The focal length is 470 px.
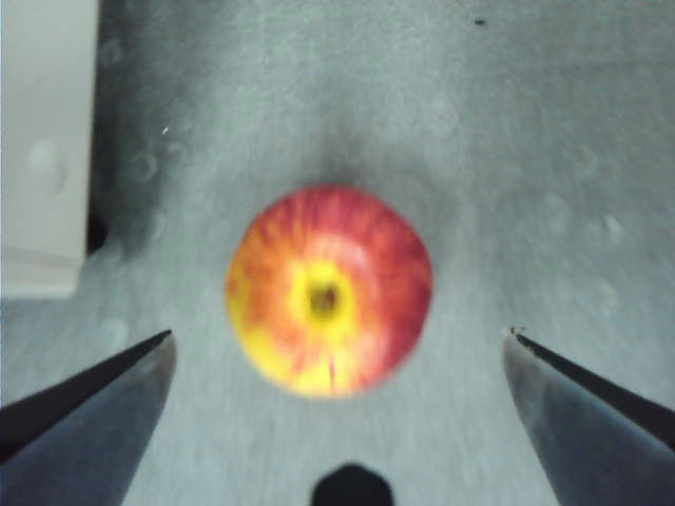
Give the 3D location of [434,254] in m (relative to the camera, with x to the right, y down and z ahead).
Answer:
(0.040, 0.001, 0.218)

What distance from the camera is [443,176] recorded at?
0.223 meters

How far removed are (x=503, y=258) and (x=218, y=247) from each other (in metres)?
0.134

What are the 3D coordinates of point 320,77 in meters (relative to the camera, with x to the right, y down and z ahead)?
(-0.013, -0.087, 0.238)

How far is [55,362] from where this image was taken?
0.235 m

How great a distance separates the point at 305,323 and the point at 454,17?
171 mm

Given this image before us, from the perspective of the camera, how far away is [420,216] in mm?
222

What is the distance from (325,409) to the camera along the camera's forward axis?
0.707 ft

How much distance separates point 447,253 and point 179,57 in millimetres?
171

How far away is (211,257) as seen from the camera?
0.232 meters

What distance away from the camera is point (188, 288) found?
0.759 feet

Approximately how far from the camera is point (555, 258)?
0.211m

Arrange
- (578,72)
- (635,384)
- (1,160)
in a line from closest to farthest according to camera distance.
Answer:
1. (1,160)
2. (635,384)
3. (578,72)

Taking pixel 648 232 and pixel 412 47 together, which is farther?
pixel 412 47

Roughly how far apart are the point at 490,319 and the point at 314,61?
0.152 m

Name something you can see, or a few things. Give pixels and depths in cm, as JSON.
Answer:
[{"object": "oven", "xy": [42, 148], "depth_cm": 17.6}, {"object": "apple", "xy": [329, 290], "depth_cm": 15.8}]

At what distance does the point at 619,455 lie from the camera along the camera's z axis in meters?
0.088
